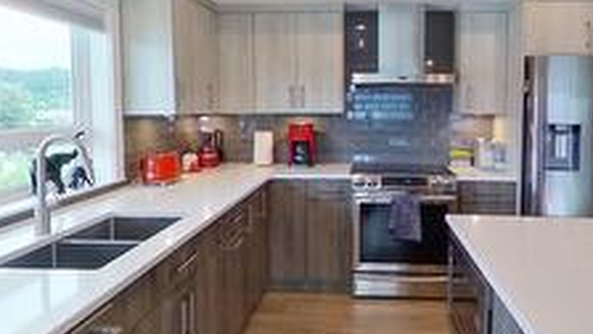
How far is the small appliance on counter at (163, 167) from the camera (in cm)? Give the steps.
Opposite edges: (140, 167), (182, 167)
Real span ≈ 27.0 cm
Span in pixels = 182 - 140 = 42 px
Focal length ≈ 490 px
Depth = focal length * real span / span in pixels = 490 * 27.0 / 42 = 315.0 cm
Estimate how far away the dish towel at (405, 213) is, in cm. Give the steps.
Opposite edges: (405, 191), (405, 241)
Real span ≈ 34.4 cm
Span in pixels = 241 - 191 = 50 px
Depth = focal length * real span / span in pixels = 490 * 34.4 / 50 = 337.1 cm
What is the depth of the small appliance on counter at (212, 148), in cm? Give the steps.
Opposite edges: (210, 131), (213, 167)
Real span ≈ 29.9 cm
Span in pixels = sqrt((213 - 210)^2 + (167 - 131)^2) = 36 px
Depth = focal length * real span / span in pixels = 490 * 29.9 / 36 = 407.0 cm
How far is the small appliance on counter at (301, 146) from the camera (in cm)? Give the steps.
Opposite edges: (300, 120), (302, 165)
Real span ≈ 37.8 cm
Span in pixels = sqrt((302 - 300)^2 + (165 - 120)^2) = 45 px
Depth = focal length * real span / span in pixels = 490 * 37.8 / 45 = 411.6 cm
